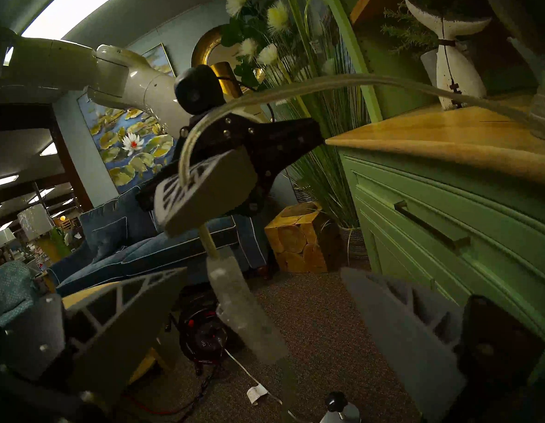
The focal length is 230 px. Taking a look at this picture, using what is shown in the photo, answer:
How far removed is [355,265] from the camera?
1316mm

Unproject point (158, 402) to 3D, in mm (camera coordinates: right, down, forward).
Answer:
(-517, 879, 858)

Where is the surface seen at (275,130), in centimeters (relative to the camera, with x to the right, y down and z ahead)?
(0.3, -5.8, 15.9)

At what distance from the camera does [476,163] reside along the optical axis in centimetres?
15.4

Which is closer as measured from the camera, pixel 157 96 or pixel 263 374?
pixel 157 96

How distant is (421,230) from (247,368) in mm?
932

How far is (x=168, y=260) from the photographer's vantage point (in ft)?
4.891

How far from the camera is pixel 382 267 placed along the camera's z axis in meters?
0.683

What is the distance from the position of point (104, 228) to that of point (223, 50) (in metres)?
2.036

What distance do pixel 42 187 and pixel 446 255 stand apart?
4900 mm

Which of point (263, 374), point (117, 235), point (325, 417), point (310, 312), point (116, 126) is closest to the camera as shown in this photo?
point (325, 417)

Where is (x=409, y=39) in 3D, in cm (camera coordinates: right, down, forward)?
(32.2, -39.8, 44.3)

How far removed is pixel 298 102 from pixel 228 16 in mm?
1638

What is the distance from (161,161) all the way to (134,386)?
200.7 centimetres

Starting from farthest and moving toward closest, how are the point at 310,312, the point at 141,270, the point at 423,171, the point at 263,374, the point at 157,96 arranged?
1. the point at 141,270
2. the point at 310,312
3. the point at 263,374
4. the point at 157,96
5. the point at 423,171

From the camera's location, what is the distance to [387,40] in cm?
55.6

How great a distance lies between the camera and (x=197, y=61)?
77.76 inches

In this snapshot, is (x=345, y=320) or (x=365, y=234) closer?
(x=365, y=234)

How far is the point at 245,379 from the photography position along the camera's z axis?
86.9 centimetres

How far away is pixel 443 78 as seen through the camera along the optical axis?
13.78 inches

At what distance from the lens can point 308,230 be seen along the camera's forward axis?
1.322 meters

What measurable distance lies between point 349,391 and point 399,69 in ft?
3.378

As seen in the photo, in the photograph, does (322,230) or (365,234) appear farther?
(322,230)
